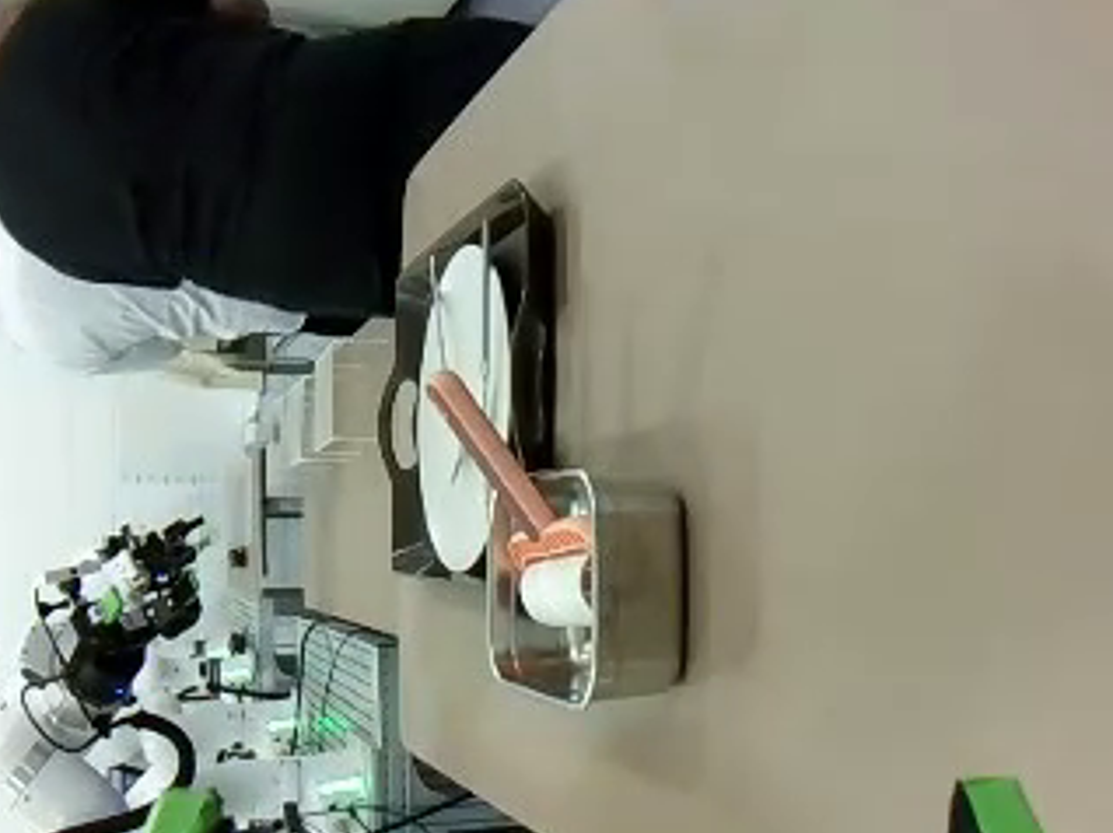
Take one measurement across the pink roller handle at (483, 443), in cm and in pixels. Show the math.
Real span ≈ 10.6 cm
Endpoints: (437, 376), (543, 529)
Span in pixels = √((543 - 437)² + (529 - 376)²) = 186 px
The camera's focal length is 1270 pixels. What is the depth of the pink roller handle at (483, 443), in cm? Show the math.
Distance = focal length · real span / span in pixels = 1270 · 10.6 / 186 = 72.4 cm
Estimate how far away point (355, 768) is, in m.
2.146
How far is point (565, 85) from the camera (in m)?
0.853
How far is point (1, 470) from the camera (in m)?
4.435
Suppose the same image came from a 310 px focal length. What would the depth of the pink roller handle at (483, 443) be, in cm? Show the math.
Distance = focal length · real span / span in pixels = 310 · 10.6 / 186 = 17.7 cm
